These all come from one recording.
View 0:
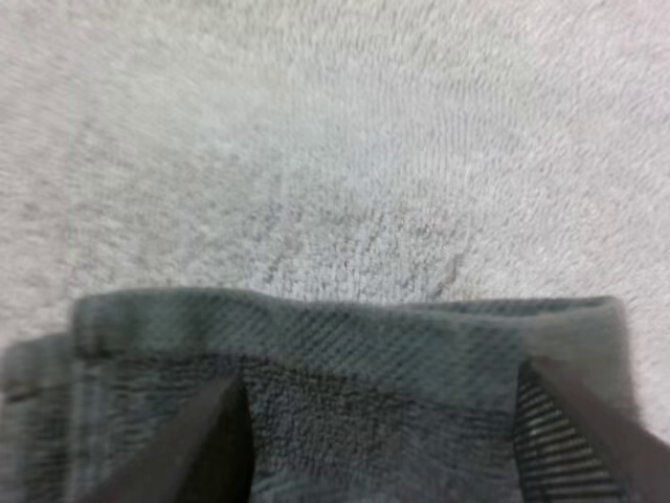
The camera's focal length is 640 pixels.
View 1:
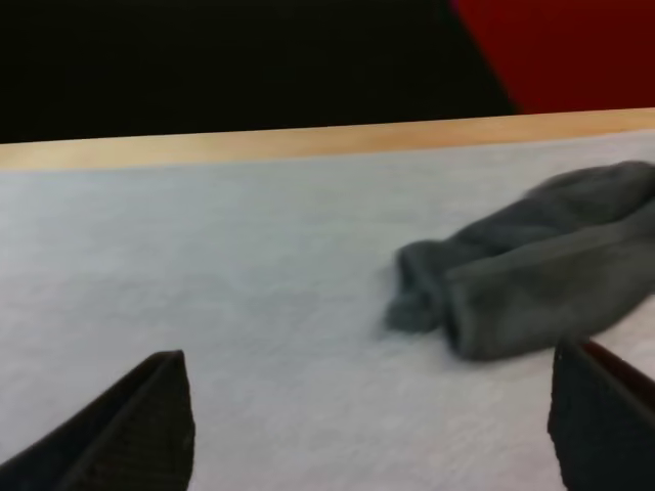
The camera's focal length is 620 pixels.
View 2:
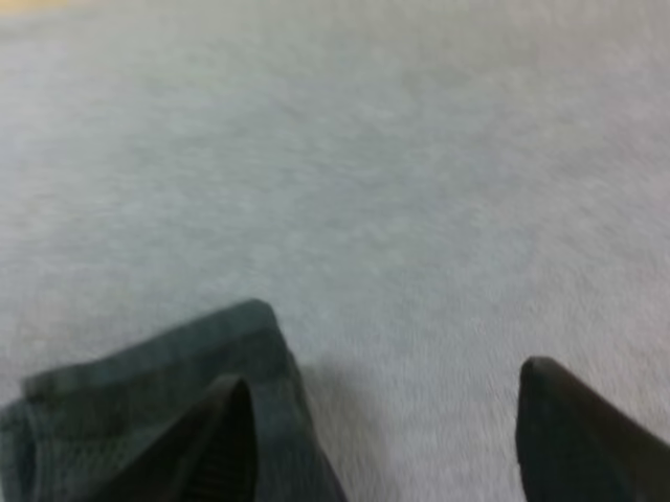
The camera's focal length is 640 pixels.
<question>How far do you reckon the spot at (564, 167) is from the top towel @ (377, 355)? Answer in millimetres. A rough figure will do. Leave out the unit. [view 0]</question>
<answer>125</answer>
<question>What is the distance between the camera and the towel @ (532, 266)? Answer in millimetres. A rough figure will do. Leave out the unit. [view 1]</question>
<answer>412</answer>
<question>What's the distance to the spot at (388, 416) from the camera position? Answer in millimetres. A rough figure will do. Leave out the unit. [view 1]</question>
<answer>411</answer>
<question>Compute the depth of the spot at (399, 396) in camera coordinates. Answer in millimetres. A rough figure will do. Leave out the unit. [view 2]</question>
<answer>368</answer>
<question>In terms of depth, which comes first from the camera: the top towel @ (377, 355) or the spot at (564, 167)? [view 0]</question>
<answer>top towel @ (377, 355)</answer>
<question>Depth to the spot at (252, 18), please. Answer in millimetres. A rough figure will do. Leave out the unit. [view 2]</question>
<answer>485</answer>
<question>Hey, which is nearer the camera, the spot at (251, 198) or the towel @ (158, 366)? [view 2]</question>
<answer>towel @ (158, 366)</answer>
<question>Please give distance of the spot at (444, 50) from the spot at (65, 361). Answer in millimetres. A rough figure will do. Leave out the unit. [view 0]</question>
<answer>152</answer>
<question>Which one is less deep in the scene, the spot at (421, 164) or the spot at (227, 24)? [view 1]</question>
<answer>spot at (421, 164)</answer>
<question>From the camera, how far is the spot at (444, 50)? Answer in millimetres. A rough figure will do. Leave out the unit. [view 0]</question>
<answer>214</answer>
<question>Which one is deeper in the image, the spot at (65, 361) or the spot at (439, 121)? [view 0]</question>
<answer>spot at (439, 121)</answer>
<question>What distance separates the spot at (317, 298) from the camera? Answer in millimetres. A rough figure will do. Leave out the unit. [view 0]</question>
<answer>203</answer>
